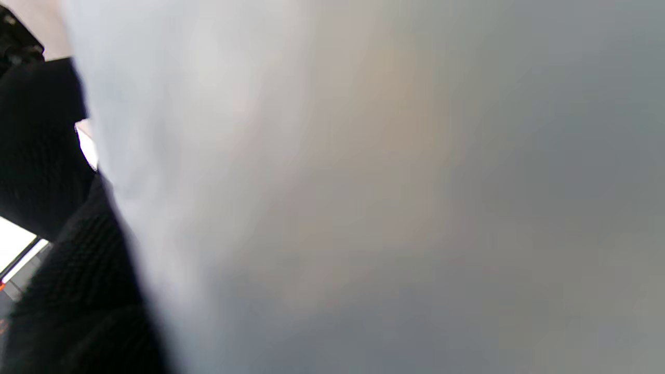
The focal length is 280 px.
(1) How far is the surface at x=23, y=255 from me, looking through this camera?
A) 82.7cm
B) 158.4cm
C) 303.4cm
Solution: A
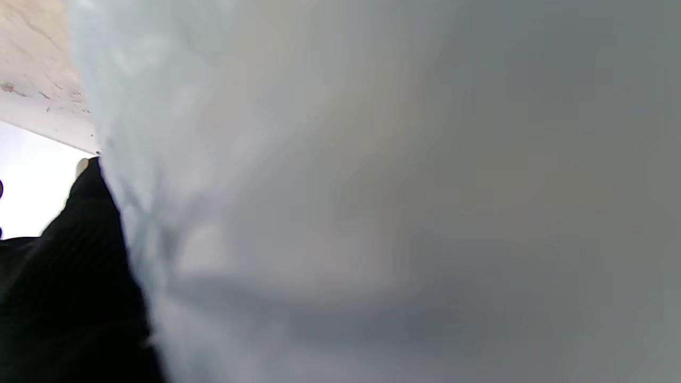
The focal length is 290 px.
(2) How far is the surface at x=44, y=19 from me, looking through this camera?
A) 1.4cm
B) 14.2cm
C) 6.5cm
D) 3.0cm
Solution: B
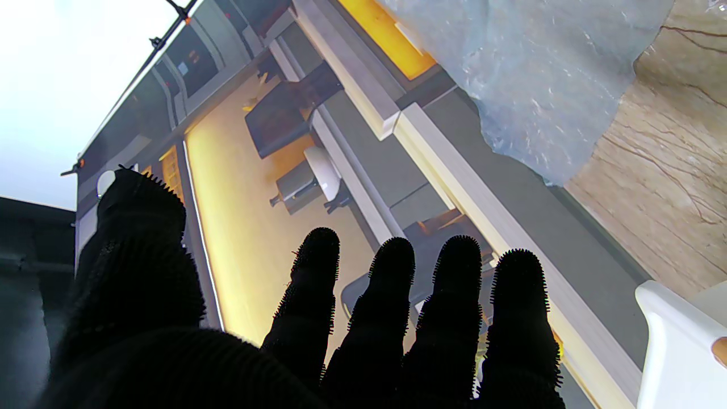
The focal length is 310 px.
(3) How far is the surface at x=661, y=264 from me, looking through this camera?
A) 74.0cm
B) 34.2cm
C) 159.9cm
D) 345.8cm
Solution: B
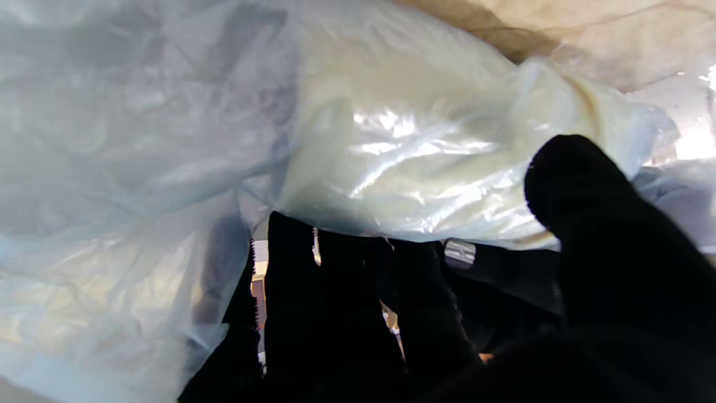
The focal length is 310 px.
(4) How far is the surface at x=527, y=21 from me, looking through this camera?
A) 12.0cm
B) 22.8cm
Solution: A
